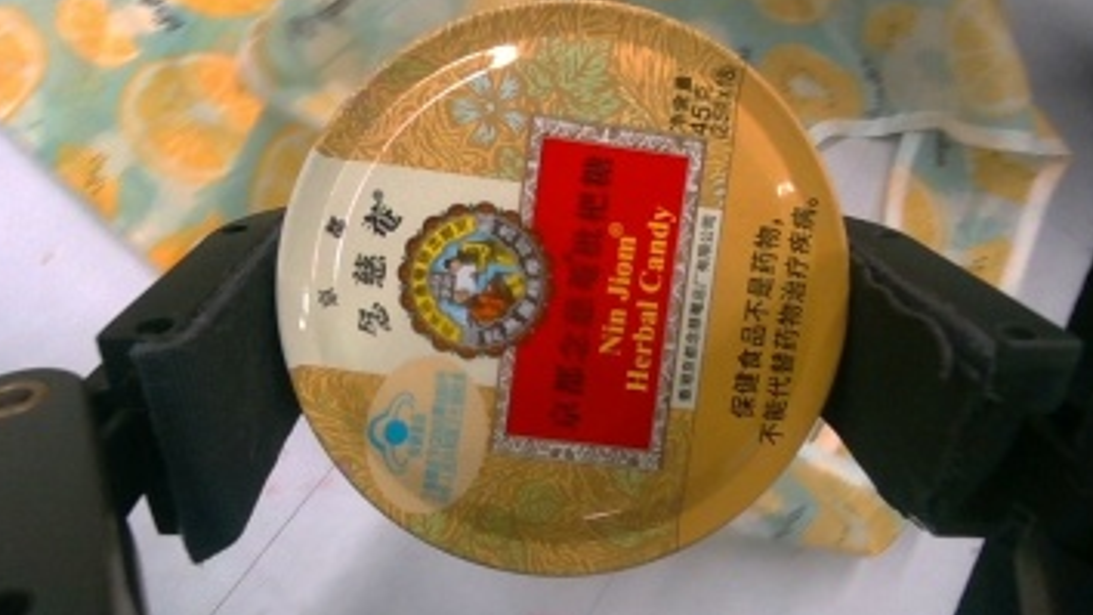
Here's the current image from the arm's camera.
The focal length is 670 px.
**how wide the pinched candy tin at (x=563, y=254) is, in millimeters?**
66 mm.

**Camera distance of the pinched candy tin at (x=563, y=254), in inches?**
3.0 in.

